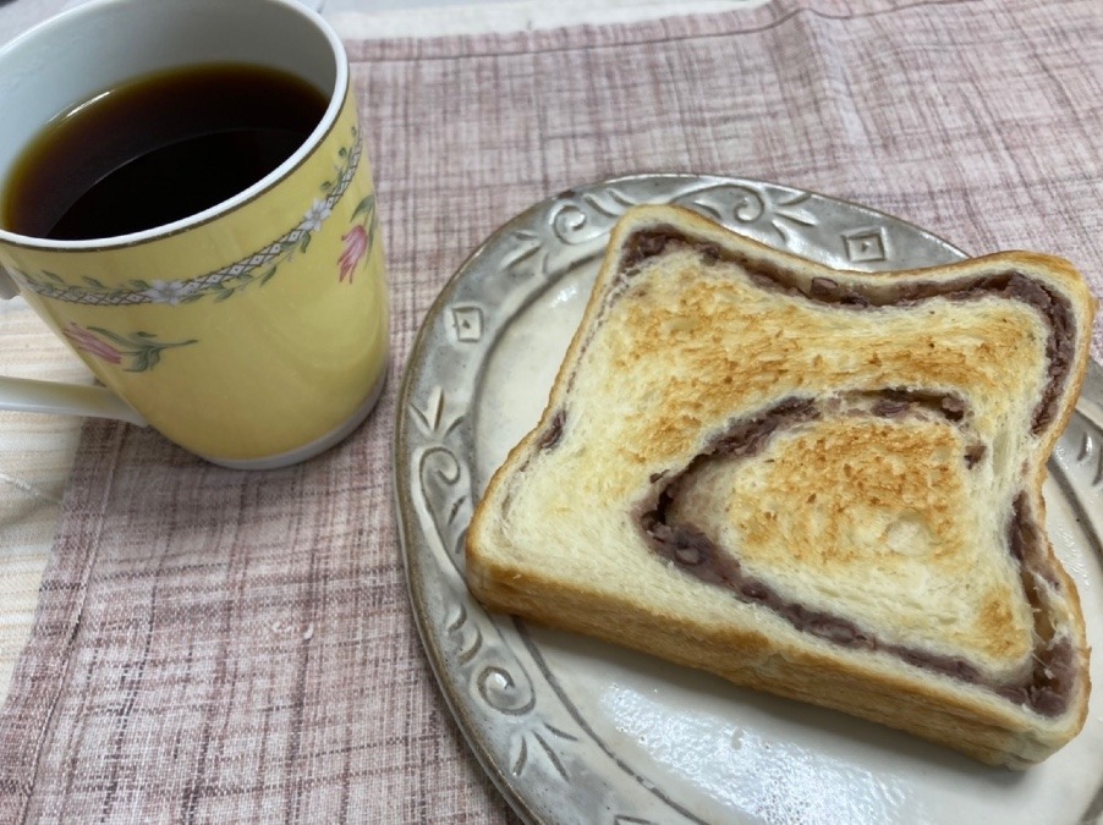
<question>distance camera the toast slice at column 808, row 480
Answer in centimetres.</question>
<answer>Around 23.5 cm.</answer>
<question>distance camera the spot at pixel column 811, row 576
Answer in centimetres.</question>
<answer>Around 22.7 cm.</answer>
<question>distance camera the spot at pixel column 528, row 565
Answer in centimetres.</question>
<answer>Around 22.8 cm.</answer>
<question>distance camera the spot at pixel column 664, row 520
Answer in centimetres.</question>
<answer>Around 23.7 cm.</answer>
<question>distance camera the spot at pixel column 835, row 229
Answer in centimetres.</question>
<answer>Around 28.2 cm.</answer>
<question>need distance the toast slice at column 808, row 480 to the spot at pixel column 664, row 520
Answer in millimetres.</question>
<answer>Around 31 mm.</answer>
